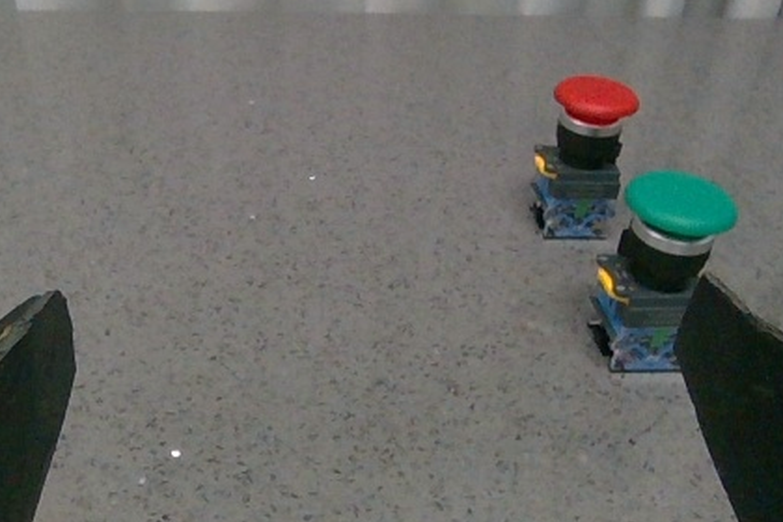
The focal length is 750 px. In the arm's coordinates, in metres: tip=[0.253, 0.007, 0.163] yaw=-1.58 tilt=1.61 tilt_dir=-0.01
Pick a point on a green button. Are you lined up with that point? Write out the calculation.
Green button: pixel (668, 263)
Going straight down, the gripper lands: below the image
Gap right in the image ≈ 0.130 m
Gap up in the image ≈ 0.142 m
Image right, in the arm's axes = (cos(yaw), sin(yaw)) = (cos(-1.58), sin(-1.58)) = (-0.009, -1.000)
Image up, in the arm's axes = (-sin(yaw), cos(yaw)) = (1.000, -0.009)
Move = gap right * image right + gap up * image up = 0.130 * (-0.009, -1.000) + 0.142 * (1.000, -0.009) = (0.141, -0.131) m
Goal = tip + move = (0.253, 0.007) + (0.141, -0.131) = (0.394, -0.124) m
Length of the move = sqrt(0.141^2 + (-0.131)^2) = 0.192 m
Lined up (within 0.02 m)? 0.192 >= 0.02, so no
